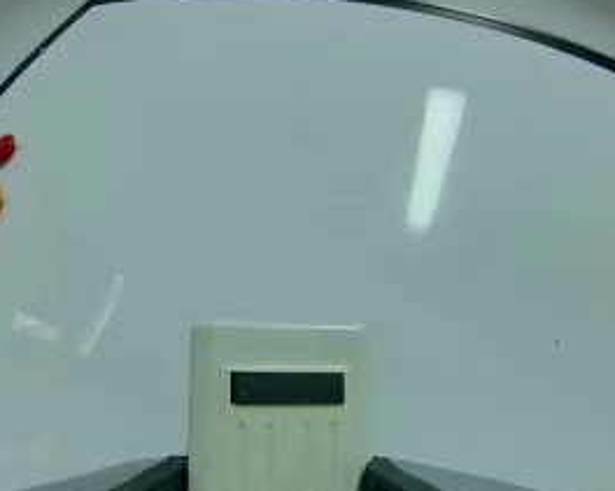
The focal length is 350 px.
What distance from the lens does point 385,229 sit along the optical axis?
0.551ft

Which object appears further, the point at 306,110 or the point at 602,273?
the point at 306,110

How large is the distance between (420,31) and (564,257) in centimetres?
19.4

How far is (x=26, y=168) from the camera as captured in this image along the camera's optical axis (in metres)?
0.22

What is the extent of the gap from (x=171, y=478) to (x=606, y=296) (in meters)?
0.20

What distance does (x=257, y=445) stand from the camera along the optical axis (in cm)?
8.4

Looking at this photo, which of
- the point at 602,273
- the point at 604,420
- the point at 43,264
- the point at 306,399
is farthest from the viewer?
the point at 43,264

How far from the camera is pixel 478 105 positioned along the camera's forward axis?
20.3cm

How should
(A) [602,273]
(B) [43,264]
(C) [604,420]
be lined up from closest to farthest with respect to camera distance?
(C) [604,420] < (A) [602,273] < (B) [43,264]

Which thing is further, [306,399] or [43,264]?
[43,264]

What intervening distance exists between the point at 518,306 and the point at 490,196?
0.193 ft

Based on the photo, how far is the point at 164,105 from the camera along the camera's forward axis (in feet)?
0.76

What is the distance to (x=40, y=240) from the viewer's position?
0.19 metres

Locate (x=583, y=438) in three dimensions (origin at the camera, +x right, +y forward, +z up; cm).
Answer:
(11.8, 11.4, -7.8)

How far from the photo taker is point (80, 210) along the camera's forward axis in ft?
0.64

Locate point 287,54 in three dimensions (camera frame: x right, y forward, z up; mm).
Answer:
(-13, 242, 139)

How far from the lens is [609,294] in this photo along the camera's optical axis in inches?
5.60

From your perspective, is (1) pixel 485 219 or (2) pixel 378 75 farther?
(2) pixel 378 75

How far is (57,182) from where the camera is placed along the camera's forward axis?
0.21 m

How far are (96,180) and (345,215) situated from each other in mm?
160

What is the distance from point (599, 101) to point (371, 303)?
0.22 metres

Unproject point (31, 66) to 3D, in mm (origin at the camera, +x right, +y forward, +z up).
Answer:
(-299, 308, 206)

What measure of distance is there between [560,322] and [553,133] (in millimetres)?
120
